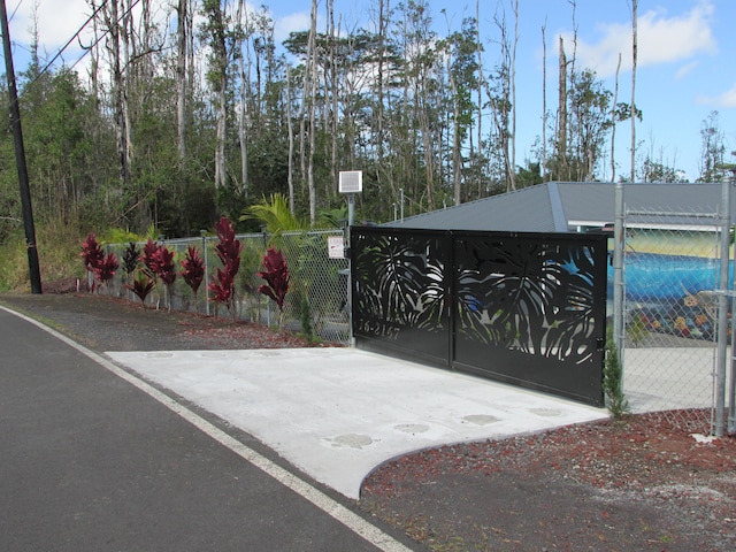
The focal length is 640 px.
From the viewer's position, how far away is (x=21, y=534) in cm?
360

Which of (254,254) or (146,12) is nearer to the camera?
(254,254)

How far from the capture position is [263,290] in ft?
35.9

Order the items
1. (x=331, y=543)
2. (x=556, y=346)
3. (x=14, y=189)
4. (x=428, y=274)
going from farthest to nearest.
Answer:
(x=14, y=189) → (x=428, y=274) → (x=556, y=346) → (x=331, y=543)

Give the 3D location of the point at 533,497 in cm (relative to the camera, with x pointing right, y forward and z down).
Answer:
(108, 420, 144)

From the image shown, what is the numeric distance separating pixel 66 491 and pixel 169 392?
106 inches

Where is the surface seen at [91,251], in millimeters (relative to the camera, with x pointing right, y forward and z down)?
(-8464, 19719, -757)

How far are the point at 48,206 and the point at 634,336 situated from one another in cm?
2922

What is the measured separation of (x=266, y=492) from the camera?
13.9 feet

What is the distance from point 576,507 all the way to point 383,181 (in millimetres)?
41057

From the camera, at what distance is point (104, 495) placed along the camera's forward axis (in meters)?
4.15

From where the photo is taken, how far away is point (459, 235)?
760 centimetres

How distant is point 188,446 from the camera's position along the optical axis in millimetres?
5109

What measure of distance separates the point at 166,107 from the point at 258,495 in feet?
121

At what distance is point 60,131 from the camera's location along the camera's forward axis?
91.3ft

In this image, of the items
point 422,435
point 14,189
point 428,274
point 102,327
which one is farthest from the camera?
point 14,189

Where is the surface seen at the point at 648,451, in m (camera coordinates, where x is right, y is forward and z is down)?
(2.19, 5.03, 1.37)

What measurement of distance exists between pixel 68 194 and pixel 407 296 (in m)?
28.8

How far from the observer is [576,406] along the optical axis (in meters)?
6.26

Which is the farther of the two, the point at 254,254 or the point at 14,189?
the point at 14,189

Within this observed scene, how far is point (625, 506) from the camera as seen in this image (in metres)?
4.05

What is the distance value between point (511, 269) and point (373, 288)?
9.12ft
